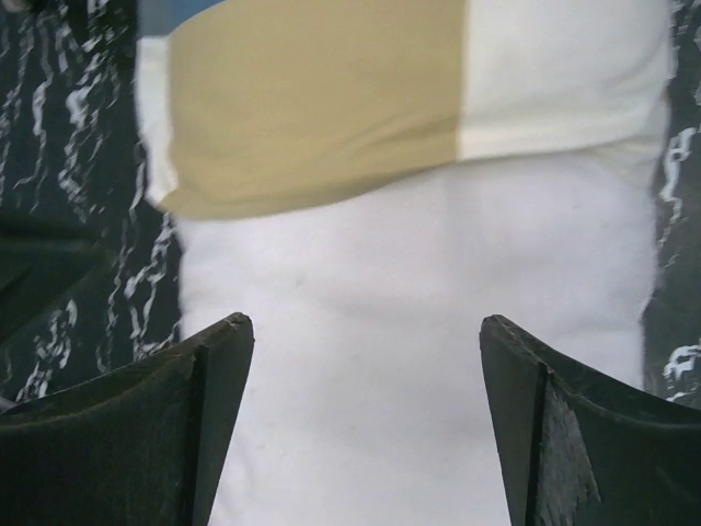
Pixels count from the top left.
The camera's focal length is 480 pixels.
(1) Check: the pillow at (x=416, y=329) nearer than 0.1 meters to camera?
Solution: no
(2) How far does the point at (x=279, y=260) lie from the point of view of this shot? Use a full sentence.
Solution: Measured from the camera, the point at (x=279, y=260) is 23.4 centimeters away.
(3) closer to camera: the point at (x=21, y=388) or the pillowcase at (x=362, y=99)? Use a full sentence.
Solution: Weighing the point at (x=21, y=388) against the pillowcase at (x=362, y=99) for camera distance, the nearer is the pillowcase at (x=362, y=99).
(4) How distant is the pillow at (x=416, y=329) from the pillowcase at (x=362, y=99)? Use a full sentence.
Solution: Measured point to point, the pillowcase at (x=362, y=99) and the pillow at (x=416, y=329) are 11.0 centimeters apart.
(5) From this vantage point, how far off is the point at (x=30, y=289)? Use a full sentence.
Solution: In this image, the depth of the point at (x=30, y=289) is roughly 24.7 centimeters.
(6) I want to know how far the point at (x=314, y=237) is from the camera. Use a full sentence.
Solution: From the viewpoint of this photo, the point at (x=314, y=237) is 22.8 centimeters away.
